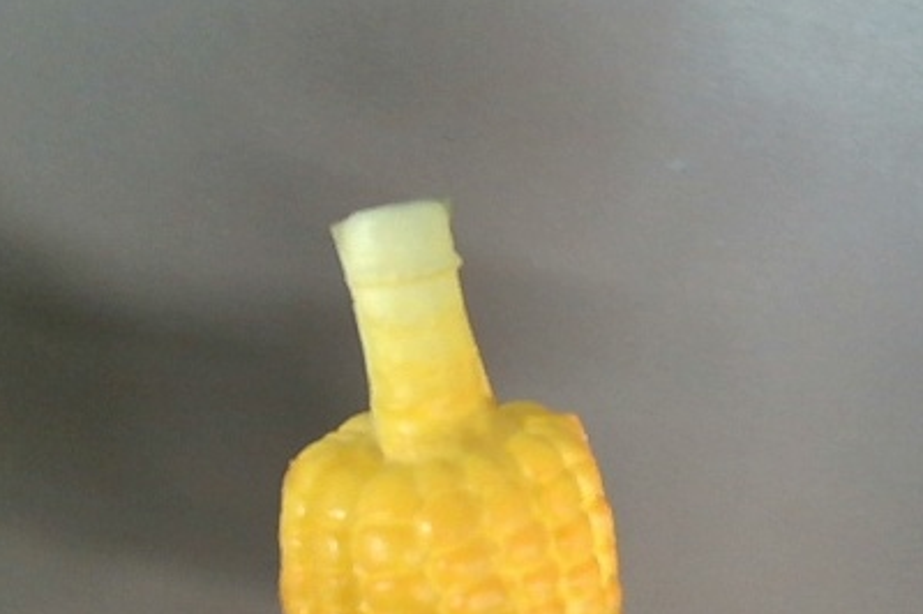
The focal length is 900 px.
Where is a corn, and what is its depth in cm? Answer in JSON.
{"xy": [446, 525], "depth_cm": 11.0}
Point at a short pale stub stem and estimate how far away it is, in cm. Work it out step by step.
Position in the image: (395, 248)
Opposite edges: (385, 205), (441, 446)
Span in pixels = √((441 − 385)² + (446 − 205)²) = 247 px
Physical span ≈ 3.2 cm
Distance = focal length × physical span ÷ span in pixels = 900 × 3.2 ÷ 247 = 11.7 cm
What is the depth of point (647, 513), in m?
0.362
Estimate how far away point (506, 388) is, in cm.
34.7
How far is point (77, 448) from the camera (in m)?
0.380
